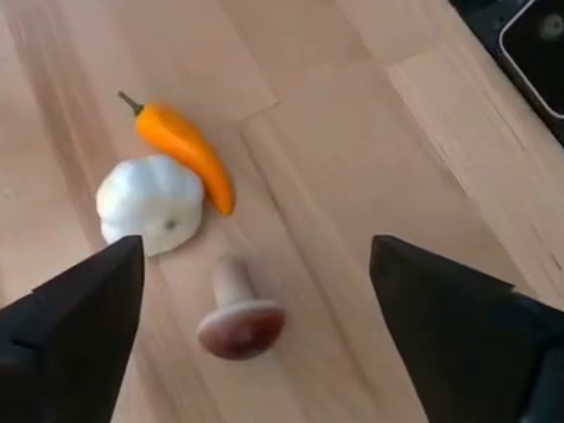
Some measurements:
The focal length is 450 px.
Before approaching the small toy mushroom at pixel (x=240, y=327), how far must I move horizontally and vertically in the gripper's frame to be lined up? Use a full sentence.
To line the gripper up with the small toy mushroom at pixel (x=240, y=327) in its own frame, it should move 0.3 centimeters to the left and 3.3 centimeters down.
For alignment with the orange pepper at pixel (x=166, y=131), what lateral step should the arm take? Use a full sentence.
The left-right offset of the orange pepper at pixel (x=166, y=131) with respect to the end effector is 3.0 centimeters to the left.
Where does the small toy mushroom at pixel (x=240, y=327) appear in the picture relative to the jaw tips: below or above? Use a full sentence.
The small toy mushroom at pixel (x=240, y=327) appears below the jaw tips in the picture.
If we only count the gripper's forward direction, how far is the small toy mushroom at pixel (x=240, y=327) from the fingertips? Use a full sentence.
To be level with the small toy mushroom at pixel (x=240, y=327), the gripper must still advance 1.9 centimeters.
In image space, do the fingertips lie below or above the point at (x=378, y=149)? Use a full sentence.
In the photo, the fingertips are below the point at (x=378, y=149).
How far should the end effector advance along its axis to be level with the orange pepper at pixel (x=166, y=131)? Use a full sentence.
The remaining forward travel before the fingers are even with the orange pepper at pixel (x=166, y=131) is 7.4 centimeters.
